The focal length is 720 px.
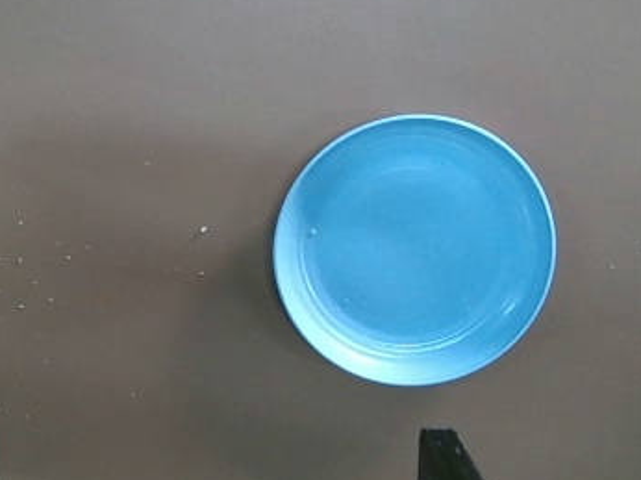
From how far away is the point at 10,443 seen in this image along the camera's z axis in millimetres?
557

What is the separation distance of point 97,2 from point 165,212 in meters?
0.157

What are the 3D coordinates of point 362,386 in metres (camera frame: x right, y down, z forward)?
(0.031, 0.111, 0.569)

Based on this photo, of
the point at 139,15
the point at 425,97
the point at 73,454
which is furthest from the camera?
the point at 73,454

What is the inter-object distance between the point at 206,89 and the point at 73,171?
114 millimetres

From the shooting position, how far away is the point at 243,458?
22.71 inches

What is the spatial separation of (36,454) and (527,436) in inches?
15.14

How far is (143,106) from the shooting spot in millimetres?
499

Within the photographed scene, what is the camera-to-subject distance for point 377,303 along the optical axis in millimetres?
546

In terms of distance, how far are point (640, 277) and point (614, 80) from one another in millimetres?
150

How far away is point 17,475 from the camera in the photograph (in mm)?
564

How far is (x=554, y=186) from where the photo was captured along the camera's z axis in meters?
0.542

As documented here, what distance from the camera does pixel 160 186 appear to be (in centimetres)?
51.5

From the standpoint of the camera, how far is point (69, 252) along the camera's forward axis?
1.712ft

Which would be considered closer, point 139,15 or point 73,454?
point 139,15

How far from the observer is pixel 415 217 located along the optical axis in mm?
533

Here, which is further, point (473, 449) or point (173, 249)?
point (473, 449)

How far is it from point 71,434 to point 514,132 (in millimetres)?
407

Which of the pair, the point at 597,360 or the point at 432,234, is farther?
the point at 597,360

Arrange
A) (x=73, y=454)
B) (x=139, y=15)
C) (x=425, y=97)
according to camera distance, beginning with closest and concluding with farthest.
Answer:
1. (x=139, y=15)
2. (x=425, y=97)
3. (x=73, y=454)

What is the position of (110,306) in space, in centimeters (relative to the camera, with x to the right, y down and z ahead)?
(-15.9, 5.0, 53.5)

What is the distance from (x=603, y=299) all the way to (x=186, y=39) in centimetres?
36.6

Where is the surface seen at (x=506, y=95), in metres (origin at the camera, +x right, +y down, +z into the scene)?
(0.133, -0.105, 0.522)
